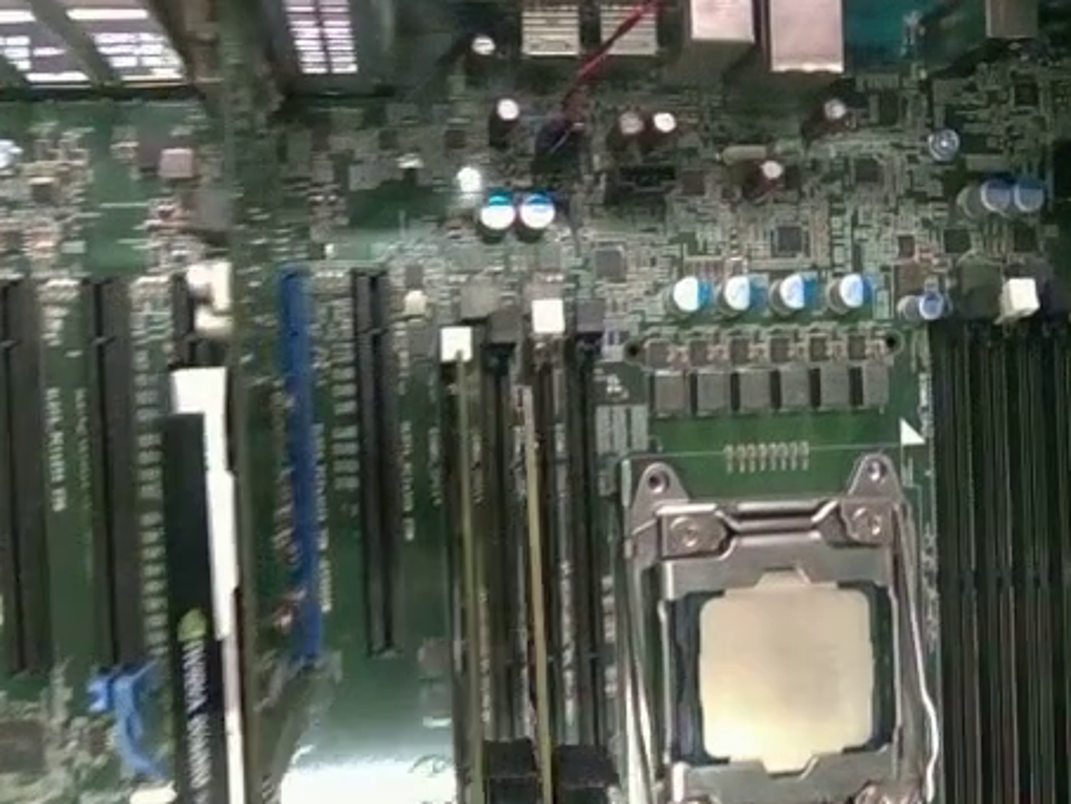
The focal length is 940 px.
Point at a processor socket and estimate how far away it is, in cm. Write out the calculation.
Location: (781, 715)
Edges: (622, 661), (925, 655)
Apparent size = sqrt((925 - 622)**2 + (661 - 655)**2) = 303 px
Real size ~ 7.6 cm
Depth = focal length * real size / apparent size = 940 * 7.6 / 303 = 23.6 cm
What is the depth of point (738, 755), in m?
0.226
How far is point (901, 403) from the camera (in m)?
0.235
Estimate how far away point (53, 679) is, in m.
0.216
